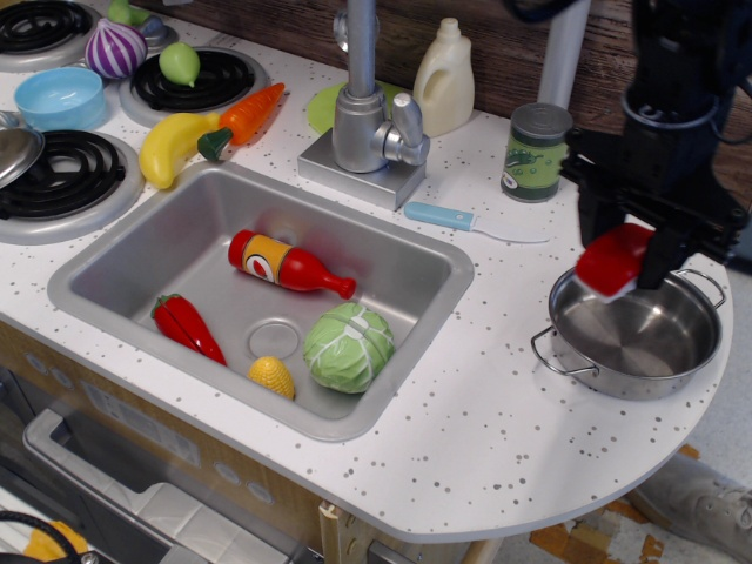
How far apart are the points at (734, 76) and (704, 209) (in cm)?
6.6
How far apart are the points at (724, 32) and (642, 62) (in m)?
0.04
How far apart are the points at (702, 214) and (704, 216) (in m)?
0.002
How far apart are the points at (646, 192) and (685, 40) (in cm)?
7.8
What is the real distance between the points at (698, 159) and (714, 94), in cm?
5.1
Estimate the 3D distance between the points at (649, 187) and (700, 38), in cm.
7.5
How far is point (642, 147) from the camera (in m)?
0.34
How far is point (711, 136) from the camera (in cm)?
34.2
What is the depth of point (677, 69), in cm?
29.8
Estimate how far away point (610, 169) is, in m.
0.36
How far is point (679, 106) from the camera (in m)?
0.31
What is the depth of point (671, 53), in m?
0.30
